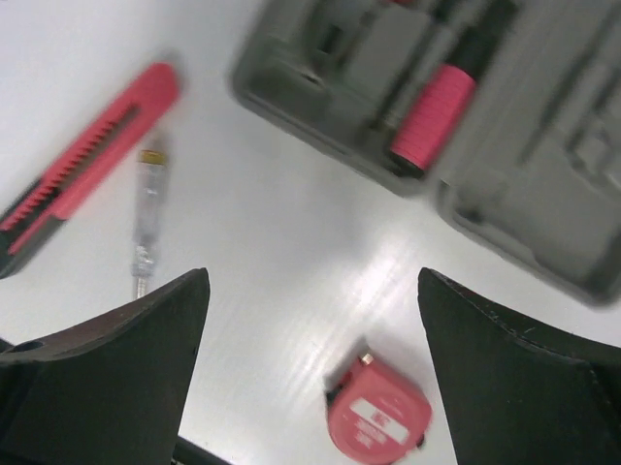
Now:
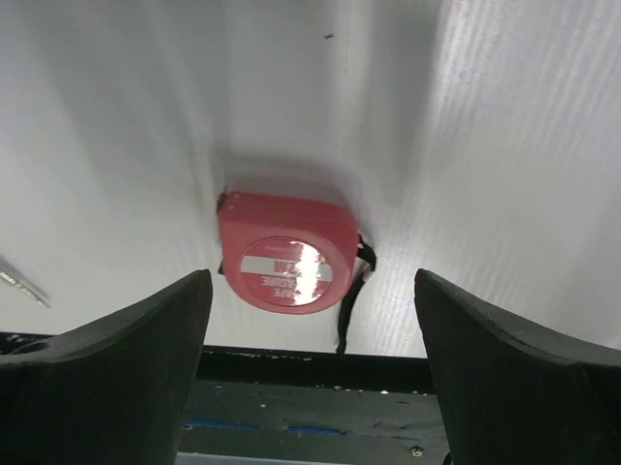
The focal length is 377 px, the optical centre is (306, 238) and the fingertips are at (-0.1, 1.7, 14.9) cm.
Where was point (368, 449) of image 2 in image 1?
out of view
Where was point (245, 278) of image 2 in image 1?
[347, 414]
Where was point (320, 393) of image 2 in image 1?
out of view
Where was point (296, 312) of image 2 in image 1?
[361, 459]
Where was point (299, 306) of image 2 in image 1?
[366, 455]
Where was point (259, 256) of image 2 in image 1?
[370, 402]
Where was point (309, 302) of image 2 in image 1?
[375, 454]
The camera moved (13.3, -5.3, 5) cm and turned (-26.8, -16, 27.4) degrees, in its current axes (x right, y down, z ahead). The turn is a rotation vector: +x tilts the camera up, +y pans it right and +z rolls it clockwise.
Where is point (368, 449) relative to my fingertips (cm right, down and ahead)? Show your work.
Same point in image 1: out of view, so can't triangulate
Estimated depth ≈ 29.9 cm
Right of the camera ≈ 5.0 cm
Down from the camera ≈ 16.9 cm
Offset = (right, down, depth) - fingertips = (5.0, 16.9, 29.9) - (-0.1, 1.7, 14.9) = (5.1, 15.2, 15.0) cm
Is that point where the fingertips would close? no
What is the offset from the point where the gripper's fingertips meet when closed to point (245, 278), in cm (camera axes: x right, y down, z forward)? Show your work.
Same point in image 1: (347, 414)
Lens distortion: small
With the camera's turn undone = (347, 414) rotated by (26.8, 16, -27.4) degrees = (487, 175)
Disparity in x = 487 - 245 = 242 px
Pixels from centre = 487 - 306 = 181 px
Depth = (focal length × move right - pixels from centre × move ahead) / disparity = (377 × 13.3 - 181 × 5) / 242 = (5014.1 - 905) / 242 = 4109.1 / 242 = 17.0 cm
Right of the camera = (x - centre x) × depth / focal length = (245 - 306) × 17.0 / 377 = -2.8 cm
Down from the camera = (y - centre y) × depth / focal length = (278 - 238) × 17.0 / 377 = 1.8 cm
Offset = (right, down, depth) - fingertips = (-2.8, 1.8, 17.0) - (-0.1, 1.7, 14.9) = (-2.7, 0.1, 2.1) cm
Is that point where the fingertips would close? maybe
